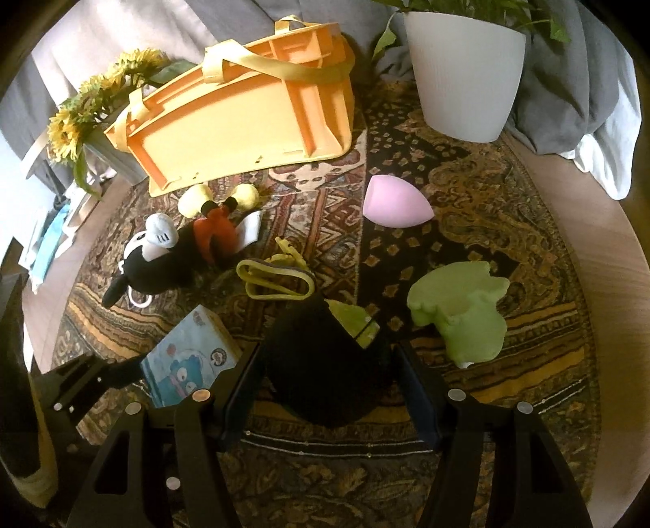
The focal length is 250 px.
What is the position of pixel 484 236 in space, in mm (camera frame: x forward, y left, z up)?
(163, -119, 32)

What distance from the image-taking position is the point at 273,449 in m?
0.12

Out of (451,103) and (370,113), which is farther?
(370,113)

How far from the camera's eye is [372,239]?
18.1 cm

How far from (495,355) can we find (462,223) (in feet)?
0.36

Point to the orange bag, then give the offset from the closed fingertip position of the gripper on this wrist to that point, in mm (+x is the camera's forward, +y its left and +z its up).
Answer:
[252,118], offset (73, 76, 195)

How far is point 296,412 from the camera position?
0.10 meters

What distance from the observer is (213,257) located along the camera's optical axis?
0.18 metres

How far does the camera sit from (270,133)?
0.722ft

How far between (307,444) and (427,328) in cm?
9.9

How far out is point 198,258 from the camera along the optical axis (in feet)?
0.58

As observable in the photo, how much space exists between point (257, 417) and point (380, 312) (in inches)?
4.01

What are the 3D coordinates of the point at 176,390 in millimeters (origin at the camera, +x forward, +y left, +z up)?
(121, 92, -67)

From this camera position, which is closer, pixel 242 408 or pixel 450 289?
pixel 242 408

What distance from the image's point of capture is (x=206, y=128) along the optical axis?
0.21 metres

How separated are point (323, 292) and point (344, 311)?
65 millimetres

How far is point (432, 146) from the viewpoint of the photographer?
0.23 metres

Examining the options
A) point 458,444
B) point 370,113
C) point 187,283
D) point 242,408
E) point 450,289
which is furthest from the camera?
point 370,113
